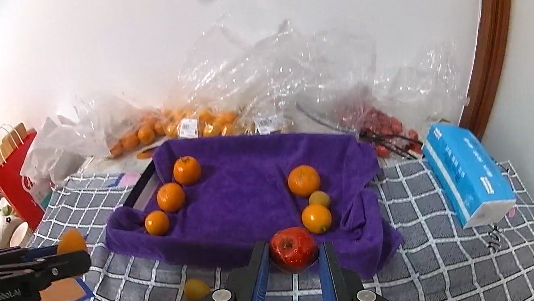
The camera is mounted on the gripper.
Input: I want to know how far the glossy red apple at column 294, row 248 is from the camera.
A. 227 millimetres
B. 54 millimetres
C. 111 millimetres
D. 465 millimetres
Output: C
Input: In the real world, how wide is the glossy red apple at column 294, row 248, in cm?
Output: 2.3 centimetres
